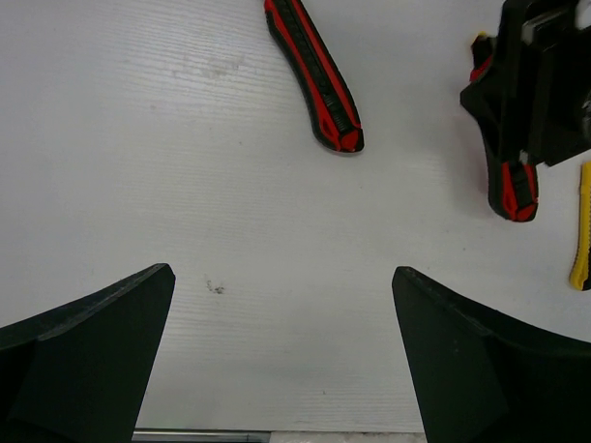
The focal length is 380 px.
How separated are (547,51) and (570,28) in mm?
13

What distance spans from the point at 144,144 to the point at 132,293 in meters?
0.229

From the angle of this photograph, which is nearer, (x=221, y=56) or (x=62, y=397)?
(x=62, y=397)

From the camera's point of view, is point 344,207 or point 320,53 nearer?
point 320,53

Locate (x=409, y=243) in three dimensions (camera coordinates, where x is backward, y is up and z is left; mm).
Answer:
(-350, -20, -106)

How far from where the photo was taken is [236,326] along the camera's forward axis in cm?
34.0

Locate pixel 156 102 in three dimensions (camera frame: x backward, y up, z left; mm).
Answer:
(-310, 97, 114)

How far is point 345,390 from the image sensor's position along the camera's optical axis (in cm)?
36.0

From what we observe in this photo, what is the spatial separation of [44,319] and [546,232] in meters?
0.411

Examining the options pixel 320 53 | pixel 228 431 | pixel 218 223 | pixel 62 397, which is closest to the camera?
pixel 62 397

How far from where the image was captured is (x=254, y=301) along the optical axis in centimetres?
33.9

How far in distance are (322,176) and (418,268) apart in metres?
0.126

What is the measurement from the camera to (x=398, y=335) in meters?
0.360

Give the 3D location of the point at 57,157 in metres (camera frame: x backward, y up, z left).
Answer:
(-0.306, 0.052, 0.193)

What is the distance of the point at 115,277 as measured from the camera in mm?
322

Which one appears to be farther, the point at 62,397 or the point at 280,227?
the point at 280,227

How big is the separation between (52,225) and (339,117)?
0.254 metres

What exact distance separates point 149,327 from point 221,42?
258 millimetres

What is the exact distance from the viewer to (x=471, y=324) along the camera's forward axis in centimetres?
8.6

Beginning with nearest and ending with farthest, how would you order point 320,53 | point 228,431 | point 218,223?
1. point 320,53
2. point 218,223
3. point 228,431

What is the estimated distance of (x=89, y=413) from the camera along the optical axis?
0.090 meters

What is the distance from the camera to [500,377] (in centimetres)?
7.1

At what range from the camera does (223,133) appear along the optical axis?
31.9cm
